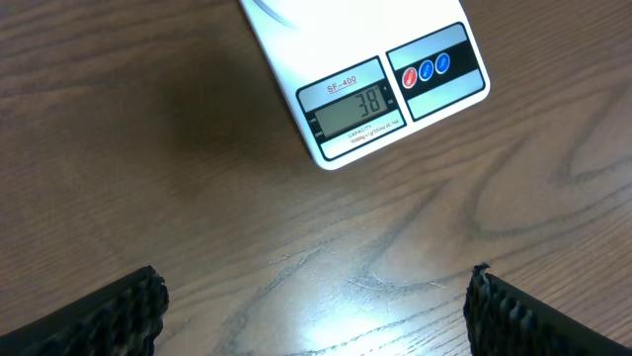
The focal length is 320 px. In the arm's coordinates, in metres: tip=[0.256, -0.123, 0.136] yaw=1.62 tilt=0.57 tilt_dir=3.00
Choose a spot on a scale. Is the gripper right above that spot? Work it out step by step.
Scale: at (376, 60)
Going straight down, the gripper lands at: (293, 243)
Error right in the image ≈ 0.057 m
Error up in the image ≈ 0.132 m
Image right, in the arm's axes = (cos(yaw), sin(yaw)) = (cos(1.62), sin(1.62)) = (-0.049, 0.999)
Image up, in the arm's axes = (-sin(yaw), cos(yaw)) = (-0.999, -0.049)
Move = error right × image right + error up × image up = 0.057 × (-0.049, 0.999) + 0.132 × (-0.999, -0.049) = (-0.135, 0.050) m
New position = tip + move = (0.256, -0.123) + (-0.135, 0.050) = (0.121, -0.073) m
Length of the move = √((-0.135)² + 0.050²) = 0.144 m
Lined up (within 0.02 m)? 0.144 ≥ 0.02, so no
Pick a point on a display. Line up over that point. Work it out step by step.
Display: at (360, 107)
Going straight down, the gripper lands at: (293, 243)
Error right in the image ≈ 0.046 m
Error up in the image ≈ 0.099 m
Image right, in the arm's axes = (cos(yaw), sin(yaw)) = (cos(1.62), sin(1.62)) = (-0.049, 0.999)
Image up, in the arm's axes = (-sin(yaw), cos(yaw)) = (-0.999, -0.049)
Move = error right × image right + error up × image up = 0.046 × (-0.049, 0.999) + 0.099 × (-0.999, -0.049) = (-0.101, 0.041) m
New position = tip + move = (0.256, -0.123) + (-0.101, 0.041) = (0.155, -0.082) m
Length of the move = √((-0.101)² + 0.041²) = 0.109 m
Lined up to begin with (within 0.02 m)? 0.109 ≥ 0.02, so no
